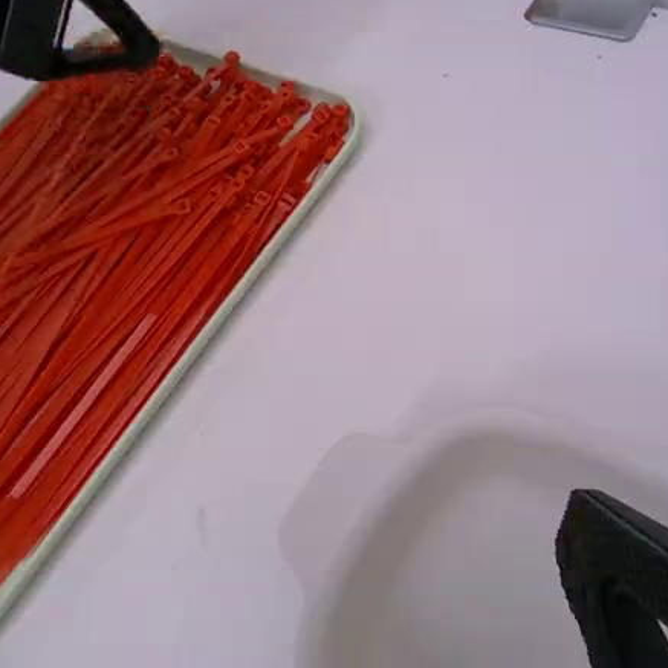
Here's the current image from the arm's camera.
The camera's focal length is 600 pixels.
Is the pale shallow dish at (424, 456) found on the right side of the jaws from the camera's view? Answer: yes
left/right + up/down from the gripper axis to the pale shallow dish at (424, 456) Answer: right: 5.6 cm; down: 7.6 cm
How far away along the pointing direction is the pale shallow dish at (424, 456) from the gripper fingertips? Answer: 10.9 cm
